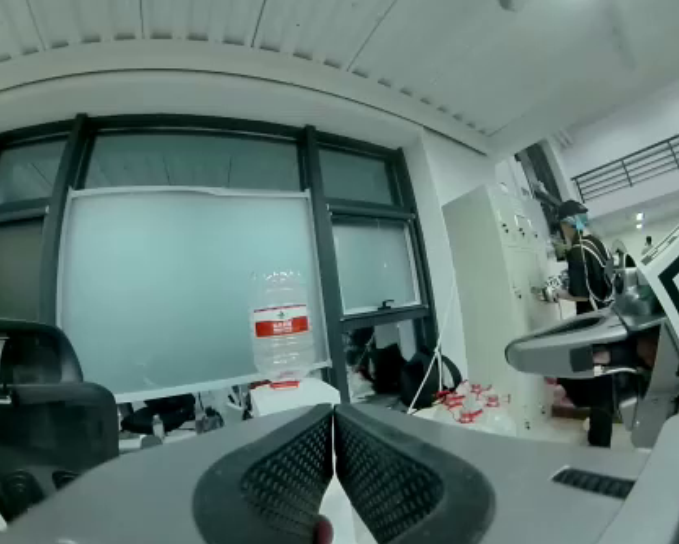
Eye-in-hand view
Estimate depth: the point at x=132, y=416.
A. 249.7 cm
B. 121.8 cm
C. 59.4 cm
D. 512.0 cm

B

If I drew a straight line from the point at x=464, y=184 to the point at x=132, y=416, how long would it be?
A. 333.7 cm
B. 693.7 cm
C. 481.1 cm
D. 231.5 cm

A

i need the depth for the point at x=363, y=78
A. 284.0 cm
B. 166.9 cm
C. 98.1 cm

B

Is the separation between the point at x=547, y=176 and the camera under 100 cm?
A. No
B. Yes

A

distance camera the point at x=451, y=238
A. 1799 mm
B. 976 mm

A

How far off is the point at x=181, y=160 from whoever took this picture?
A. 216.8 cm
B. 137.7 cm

B

